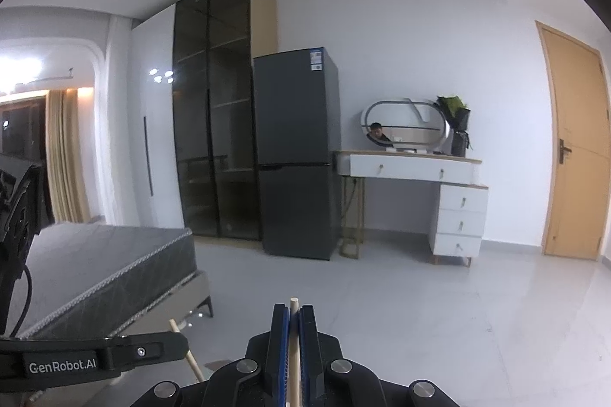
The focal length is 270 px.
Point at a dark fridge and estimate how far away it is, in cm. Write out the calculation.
Location: (296, 151)
Edges: (256, 155), (335, 153)
Size in the image = √((335 - 256)² + (155 - 153)²) = 79 px
True size ≈ 50.4 cm
Depth = focal length · true size / size in the image = 270 · 50.4 / 79 = 172.3 cm
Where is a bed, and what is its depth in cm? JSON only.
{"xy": [105, 263], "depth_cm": 80.4}
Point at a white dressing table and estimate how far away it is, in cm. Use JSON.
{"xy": [417, 171], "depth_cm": 141.9}
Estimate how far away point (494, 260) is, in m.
1.607
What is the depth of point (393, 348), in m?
0.977
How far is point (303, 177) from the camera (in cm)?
162.8
